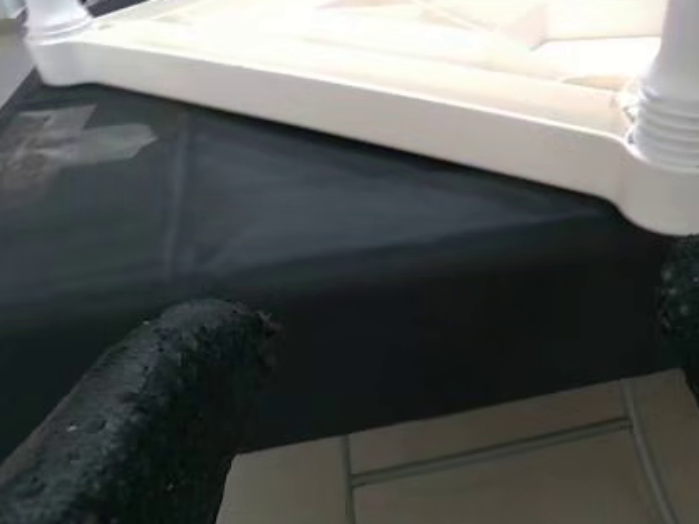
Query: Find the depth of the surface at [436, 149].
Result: about 37.9 cm
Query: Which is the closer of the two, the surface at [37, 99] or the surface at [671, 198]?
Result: the surface at [671, 198]
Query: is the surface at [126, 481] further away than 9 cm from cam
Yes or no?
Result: no
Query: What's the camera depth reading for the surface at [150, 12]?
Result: about 61.0 cm
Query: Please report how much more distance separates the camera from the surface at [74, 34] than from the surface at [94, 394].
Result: about 48.0 cm
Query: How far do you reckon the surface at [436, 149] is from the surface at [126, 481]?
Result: about 33.2 cm
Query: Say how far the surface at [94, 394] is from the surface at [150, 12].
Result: about 60.2 cm
